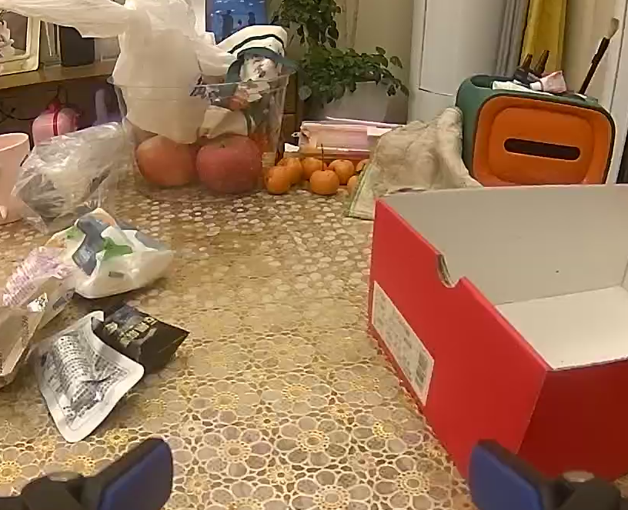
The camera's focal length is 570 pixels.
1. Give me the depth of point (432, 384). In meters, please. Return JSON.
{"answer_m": 0.344}
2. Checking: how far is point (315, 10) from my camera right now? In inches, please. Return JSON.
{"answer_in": 71.2}
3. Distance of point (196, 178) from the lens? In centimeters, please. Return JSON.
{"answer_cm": 71.7}
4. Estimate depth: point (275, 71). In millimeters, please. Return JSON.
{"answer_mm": 681}
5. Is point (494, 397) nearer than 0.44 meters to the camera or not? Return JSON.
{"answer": true}
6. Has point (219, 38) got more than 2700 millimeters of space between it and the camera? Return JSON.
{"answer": false}
